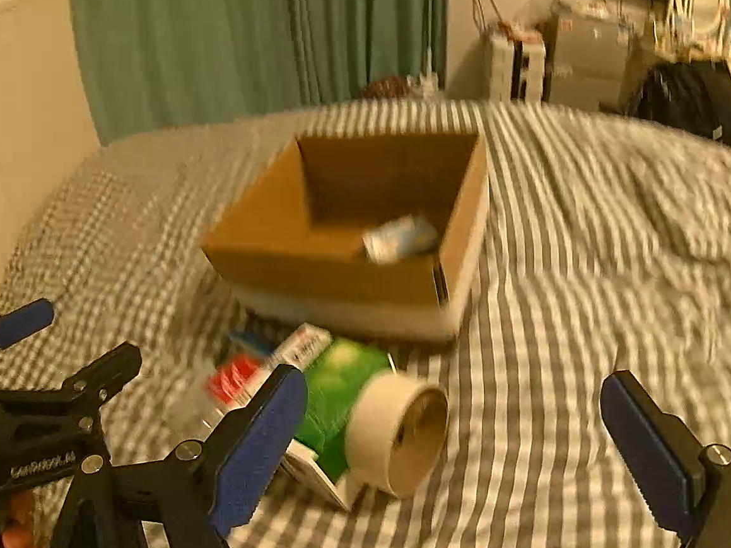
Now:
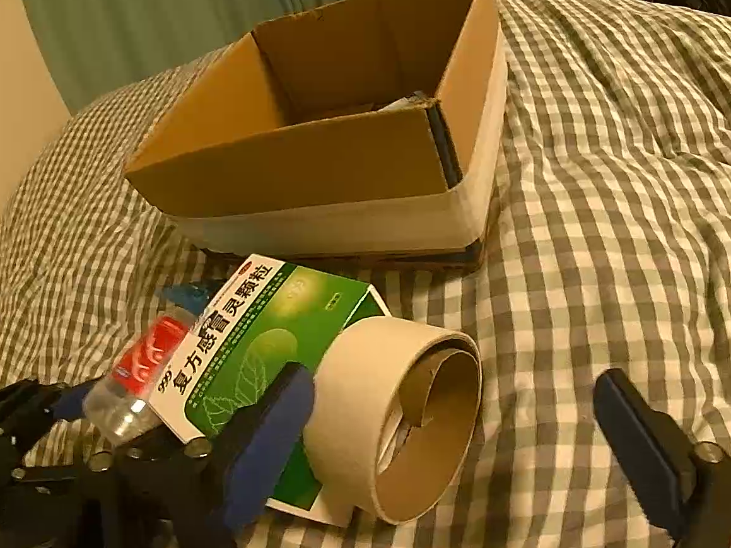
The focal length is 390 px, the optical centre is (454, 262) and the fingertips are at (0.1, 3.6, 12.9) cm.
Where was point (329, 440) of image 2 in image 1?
[359, 442]
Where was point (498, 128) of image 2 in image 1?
[477, 253]
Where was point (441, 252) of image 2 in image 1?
[429, 339]
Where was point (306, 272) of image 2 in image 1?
[346, 343]
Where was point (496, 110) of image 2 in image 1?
[476, 243]
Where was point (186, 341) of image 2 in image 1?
[260, 374]
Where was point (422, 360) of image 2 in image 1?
[415, 400]
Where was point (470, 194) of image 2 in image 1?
[452, 306]
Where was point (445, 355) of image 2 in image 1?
[429, 398]
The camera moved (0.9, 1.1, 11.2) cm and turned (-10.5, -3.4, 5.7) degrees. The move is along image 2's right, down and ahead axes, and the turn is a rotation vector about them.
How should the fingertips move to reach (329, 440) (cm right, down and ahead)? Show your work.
Same point in image 1: (359, 442)
Lens distortion: noticeable, but triangulation still works here
Corrected for the turn = (359, 442) rotated by (10.5, 3.4, -5.7) degrees = (402, 366)
Shift in y = 366 - 440 = -74 px
Pixels from centre = 366 - 262 = 104 px
Depth = (focal length * move down - pixels from centre * move ahead) / shift = (390 * 1.1 - 104 * 11.2) / (-74) = (429 - 1164.8) / (-74) = -735.8 / (-74) = 9.9 cm
Right of the camera ≈ -3.6 cm
Down from the camera ≈ 5.1 cm
From the fingertips = (right, down, depth) - fingertips = (-3.6, 5.1, 9.9) - (0.1, 3.6, 12.9) = (-3.7, 1.5, -3.0) cm
Between the fingers? maybe
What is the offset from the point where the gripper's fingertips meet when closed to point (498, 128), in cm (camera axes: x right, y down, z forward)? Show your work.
Same point in image 1: (477, 253)
Lens distortion: too large to triangulate
Depth ≈ 23.9 cm
Right of the camera ≈ 2.9 cm
Down from the camera ≈ -8.6 cm
From the fingertips = (right, down, depth) - fingertips = (2.9, -8.6, 23.9) - (0.1, 3.6, 12.9) = (2.8, -12.2, 11.0) cm
Between the fingers? no
